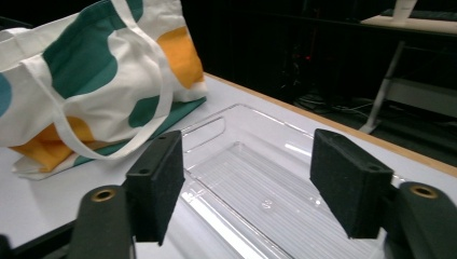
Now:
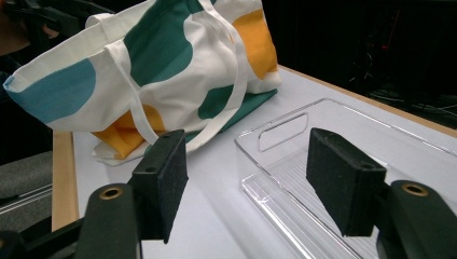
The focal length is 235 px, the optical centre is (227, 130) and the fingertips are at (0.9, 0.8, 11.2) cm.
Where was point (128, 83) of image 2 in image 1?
[49, 96]
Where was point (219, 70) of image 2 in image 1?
[145, 82]
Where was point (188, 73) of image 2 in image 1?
[113, 85]
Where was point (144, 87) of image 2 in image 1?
[69, 100]
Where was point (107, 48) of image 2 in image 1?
[23, 62]
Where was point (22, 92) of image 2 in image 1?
out of view
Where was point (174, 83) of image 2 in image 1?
[100, 95]
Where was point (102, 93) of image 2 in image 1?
[21, 106]
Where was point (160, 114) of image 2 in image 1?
[87, 125]
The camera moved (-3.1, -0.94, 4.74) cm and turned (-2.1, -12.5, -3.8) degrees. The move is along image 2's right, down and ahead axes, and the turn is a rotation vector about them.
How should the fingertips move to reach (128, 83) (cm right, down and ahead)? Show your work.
In image 1: (49, 96)
Lens distortion: small
With the camera's turn undone = (49, 96) rotated by (2.1, 12.5, 3.8) degrees = (121, 83)
Parallax in x = 121 - 128 = -7 px, too small to triangulate
Depth ≈ 25.8 cm
Right of the camera = (x - centre x) * depth / focal length = (128 - 227) * 25.8 / 235 = -10.9 cm
Down from the camera = (y - centre y) * depth / focal length = (83 - 130) * 25.8 / 235 = -5.2 cm
Offset = (right, down, depth) - fingertips = (-10.9, -5.2, 25.8) - (0.9, 0.8, 11.2) = (-11.8, -6.0, 14.6) cm
Between the fingers? no
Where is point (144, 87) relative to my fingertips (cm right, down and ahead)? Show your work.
In image 1: (69, 100)
Lens distortion: small
With the camera's turn undone = (69, 100) rotated by (2.1, 12.5, 3.8) degrees = (136, 87)
Parallax in x = 136 - 144 = -8 px, too small to triangulate
Depth ≈ 31.4 cm
Right of the camera = (x - centre x) * depth / focal length = (144 - 227) * 31.4 / 235 = -11.1 cm
Down from the camera = (y - centre y) * depth / focal length = (87 - 130) * 31.4 / 235 = -5.7 cm
Offset = (right, down, depth) - fingertips = (-11.1, -5.7, 31.4) - (0.9, 0.8, 11.2) = (-12.0, -6.5, 20.2) cm
Between the fingers? no
